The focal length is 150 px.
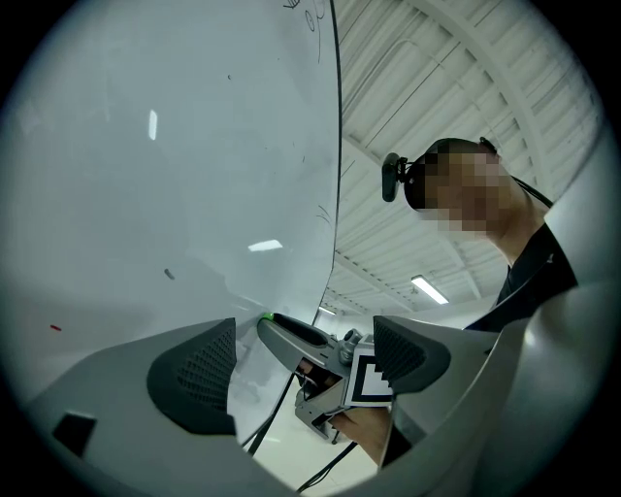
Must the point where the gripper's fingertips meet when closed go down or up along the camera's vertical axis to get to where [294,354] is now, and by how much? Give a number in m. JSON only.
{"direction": "down", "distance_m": 0.070}

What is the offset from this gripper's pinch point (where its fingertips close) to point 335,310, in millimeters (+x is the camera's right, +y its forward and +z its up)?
(970, 5272, -2376)

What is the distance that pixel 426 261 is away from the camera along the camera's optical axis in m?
2.150

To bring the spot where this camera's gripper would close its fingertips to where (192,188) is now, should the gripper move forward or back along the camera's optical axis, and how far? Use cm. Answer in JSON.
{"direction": "back", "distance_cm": 3.5}

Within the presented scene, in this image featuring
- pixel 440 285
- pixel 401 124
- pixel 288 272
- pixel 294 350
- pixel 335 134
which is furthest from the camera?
pixel 440 285

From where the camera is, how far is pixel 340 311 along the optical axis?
537.2cm

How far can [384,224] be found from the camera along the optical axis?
198.6cm

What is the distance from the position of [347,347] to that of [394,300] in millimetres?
3972

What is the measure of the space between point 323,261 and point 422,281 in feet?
7.252

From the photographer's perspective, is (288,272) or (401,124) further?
(401,124)

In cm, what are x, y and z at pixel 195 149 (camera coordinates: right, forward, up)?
(-7.1, 6.7, 6.1)

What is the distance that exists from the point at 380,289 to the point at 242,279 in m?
3.594

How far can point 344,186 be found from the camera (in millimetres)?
1770

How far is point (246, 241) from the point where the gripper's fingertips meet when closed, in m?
0.097

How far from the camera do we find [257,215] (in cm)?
14.6

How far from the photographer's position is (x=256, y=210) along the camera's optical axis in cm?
14.1

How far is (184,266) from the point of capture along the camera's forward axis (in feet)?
0.267

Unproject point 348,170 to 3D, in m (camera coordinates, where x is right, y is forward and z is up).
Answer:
(0.457, 1.579, 0.913)

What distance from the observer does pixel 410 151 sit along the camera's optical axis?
114.6cm

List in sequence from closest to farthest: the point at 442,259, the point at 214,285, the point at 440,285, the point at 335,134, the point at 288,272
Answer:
1. the point at 214,285
2. the point at 288,272
3. the point at 335,134
4. the point at 442,259
5. the point at 440,285

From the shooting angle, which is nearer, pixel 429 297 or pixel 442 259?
pixel 442 259

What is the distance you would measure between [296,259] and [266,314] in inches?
4.61

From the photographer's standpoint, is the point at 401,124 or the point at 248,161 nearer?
the point at 248,161

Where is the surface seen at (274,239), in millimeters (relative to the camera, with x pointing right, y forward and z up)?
(-47, 189, 11)

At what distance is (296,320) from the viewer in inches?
9.12

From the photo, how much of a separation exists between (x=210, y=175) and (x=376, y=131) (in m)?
1.683

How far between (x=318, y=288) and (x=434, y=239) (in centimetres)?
212.3
